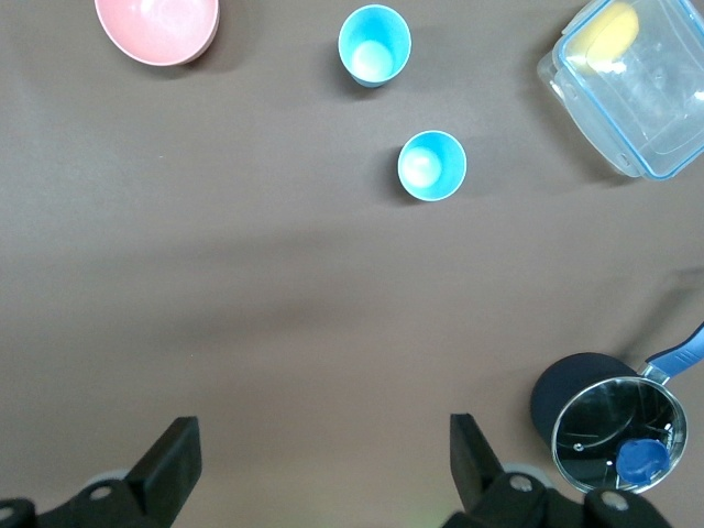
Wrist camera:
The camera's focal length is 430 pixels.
Less than 300 mm between the lens and the spot at pixel (582, 187)? no
What's the distance from my viewpoint to the spot at pixel (396, 340)? approximately 596 mm
I'm wondering how far the spot at pixel (240, 28) is from the spot at pixel (586, 328). approximately 604 mm
How far does the spot at pixel (611, 442) sit from the spot at pixel (582, 187)? approximately 345 mm
